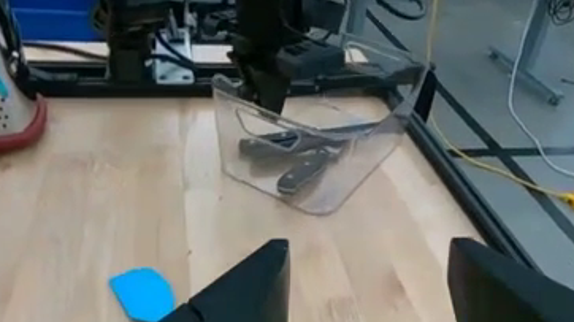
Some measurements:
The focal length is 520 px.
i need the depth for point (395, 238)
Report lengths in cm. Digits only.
52
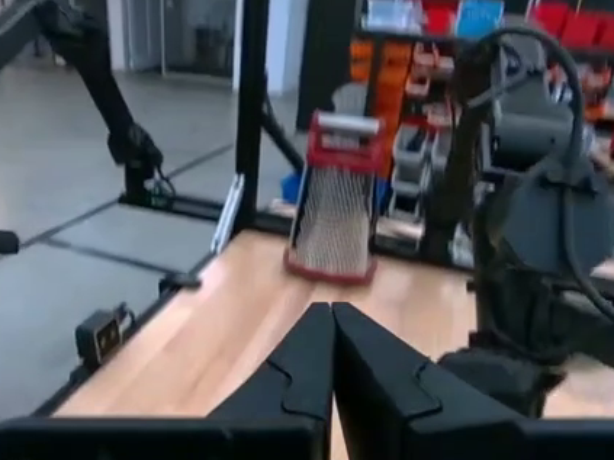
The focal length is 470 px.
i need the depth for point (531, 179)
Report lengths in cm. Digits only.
30
